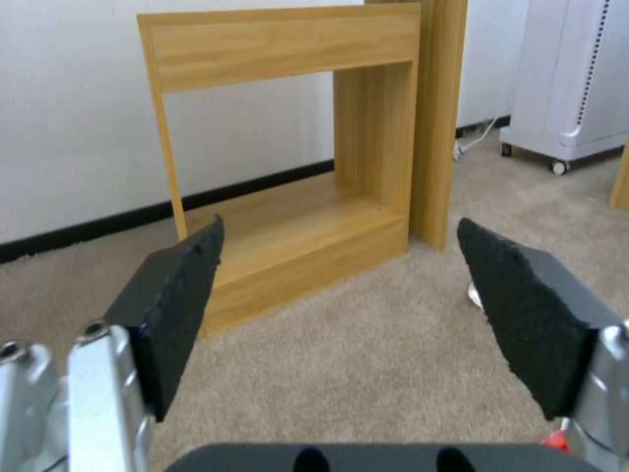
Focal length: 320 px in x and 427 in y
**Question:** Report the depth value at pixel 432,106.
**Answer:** Approximately 81.9 cm

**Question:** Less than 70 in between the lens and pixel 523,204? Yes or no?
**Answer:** Yes

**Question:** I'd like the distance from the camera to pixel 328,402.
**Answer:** Approximately 56.4 cm

